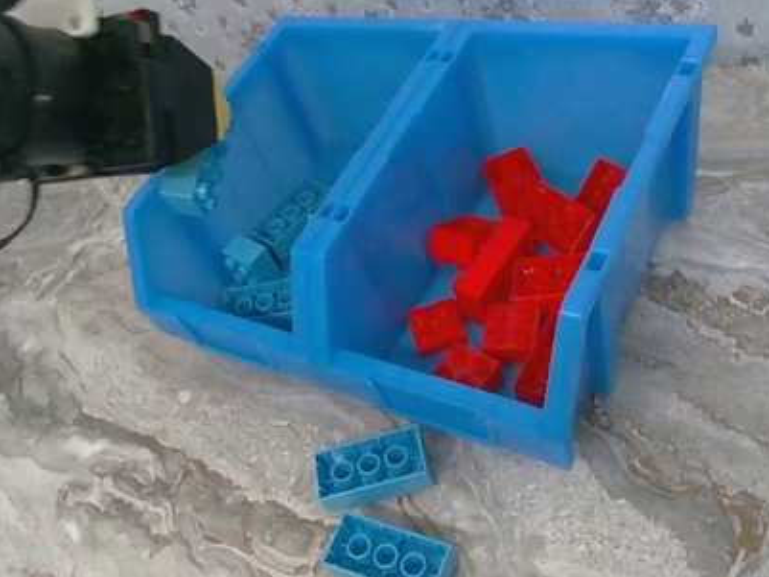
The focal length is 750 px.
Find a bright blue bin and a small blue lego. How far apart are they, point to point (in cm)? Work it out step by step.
Bright blue bin: pixel (396, 152), depth ≈ 43.4 cm
Small blue lego: pixel (403, 564), depth ≈ 38.5 cm
Offset in the image plane ≈ 22.6 cm
Depth offset = 43.4 - 38.5 = 4.9 cm
Total distance = sqrt(offset in the image plane^2 + depth offset^2) = sqrt(22.6^2 + 4.9^2) = 23.1 cm
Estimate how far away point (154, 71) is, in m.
0.320
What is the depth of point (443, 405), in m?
0.395
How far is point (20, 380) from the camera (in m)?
0.599
